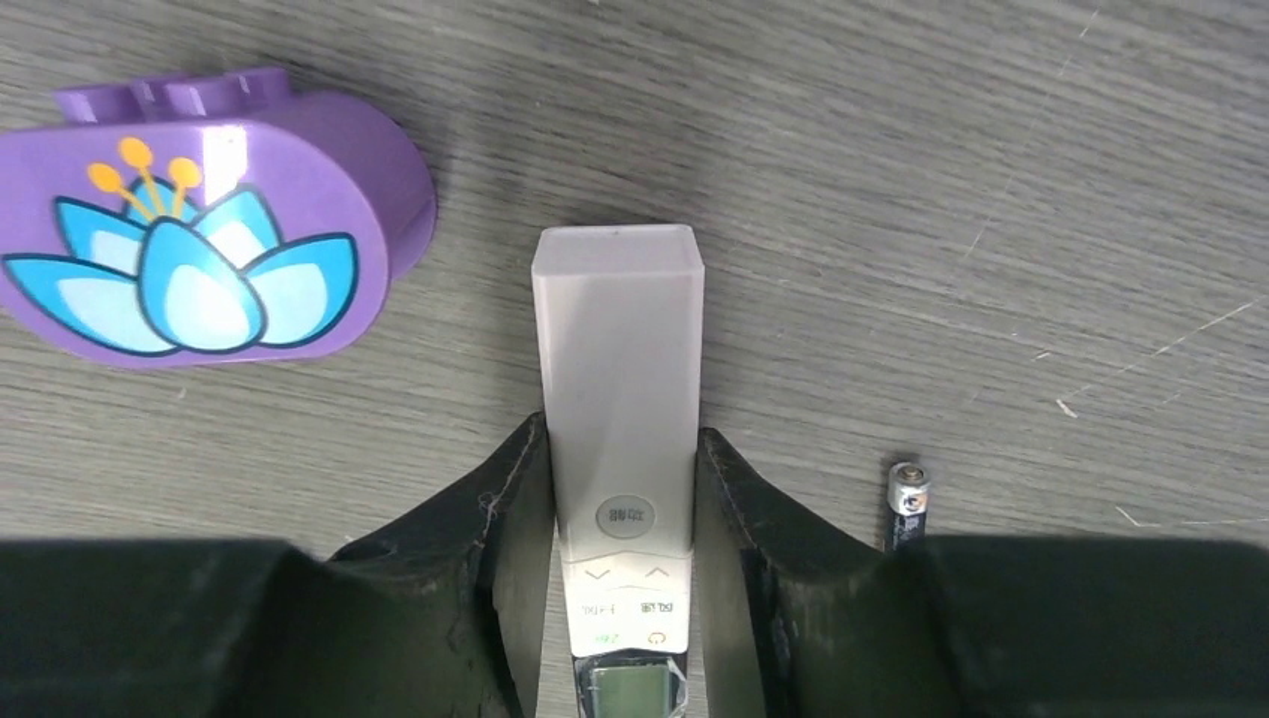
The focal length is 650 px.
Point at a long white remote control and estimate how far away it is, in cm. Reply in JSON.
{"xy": [618, 275], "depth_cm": 10.9}
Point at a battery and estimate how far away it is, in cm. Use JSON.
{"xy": [910, 479], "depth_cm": 16.4}
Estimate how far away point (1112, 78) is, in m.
0.12
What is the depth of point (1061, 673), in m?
0.03
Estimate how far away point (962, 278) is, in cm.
14.3
